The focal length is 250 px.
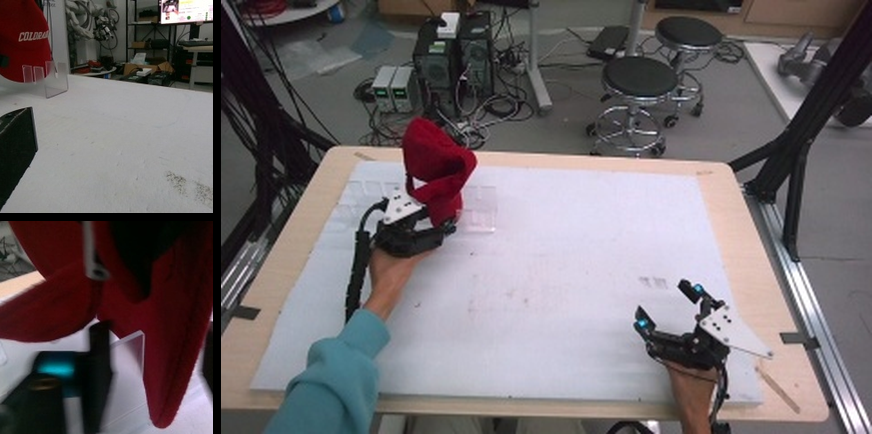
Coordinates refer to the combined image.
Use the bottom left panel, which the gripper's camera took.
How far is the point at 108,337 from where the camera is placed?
9.7 cm

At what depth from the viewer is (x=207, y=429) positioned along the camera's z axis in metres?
0.152

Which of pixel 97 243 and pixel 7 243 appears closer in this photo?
pixel 97 243

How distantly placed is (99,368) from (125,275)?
0.030m

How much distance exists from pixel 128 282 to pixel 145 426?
0.396 ft

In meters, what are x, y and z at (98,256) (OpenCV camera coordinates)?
(-0.002, -0.018, 0.064)

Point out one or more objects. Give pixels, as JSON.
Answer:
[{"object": "cap", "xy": [166, 306]}]

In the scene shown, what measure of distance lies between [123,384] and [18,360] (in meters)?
0.093

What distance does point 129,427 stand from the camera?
0.531 feet

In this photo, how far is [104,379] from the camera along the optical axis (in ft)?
0.280

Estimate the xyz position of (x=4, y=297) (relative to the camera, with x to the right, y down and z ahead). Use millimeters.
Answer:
(-120, -35, 316)

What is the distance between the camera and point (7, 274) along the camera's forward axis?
165.0 centimetres

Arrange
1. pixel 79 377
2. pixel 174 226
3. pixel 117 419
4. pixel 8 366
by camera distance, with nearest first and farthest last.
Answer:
pixel 174 226 → pixel 79 377 → pixel 117 419 → pixel 8 366

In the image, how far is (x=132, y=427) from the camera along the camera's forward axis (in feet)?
0.530

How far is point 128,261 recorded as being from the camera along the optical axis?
0.211 ft

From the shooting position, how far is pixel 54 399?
0.064 metres

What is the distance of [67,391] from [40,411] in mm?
16

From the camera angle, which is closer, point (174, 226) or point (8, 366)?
point (174, 226)
